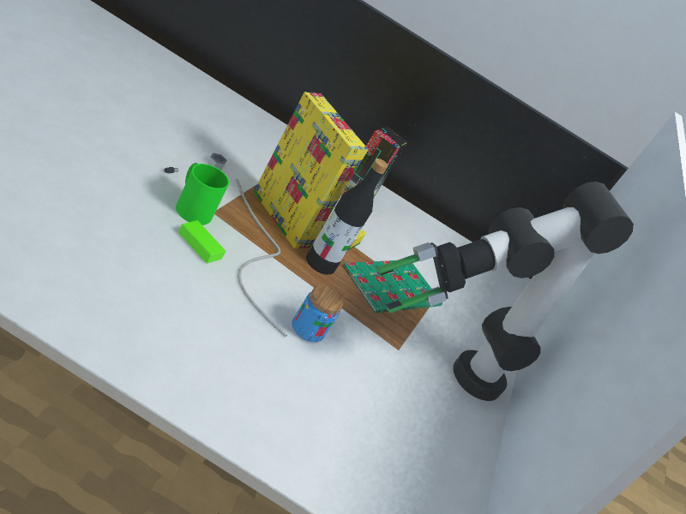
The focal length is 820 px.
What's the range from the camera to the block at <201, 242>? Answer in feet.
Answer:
roughly 5.6 feet
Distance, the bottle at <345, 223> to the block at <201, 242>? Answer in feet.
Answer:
roughly 1.0 feet
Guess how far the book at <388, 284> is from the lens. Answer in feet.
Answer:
roughly 6.4 feet
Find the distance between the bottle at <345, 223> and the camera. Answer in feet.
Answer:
roughly 5.9 feet
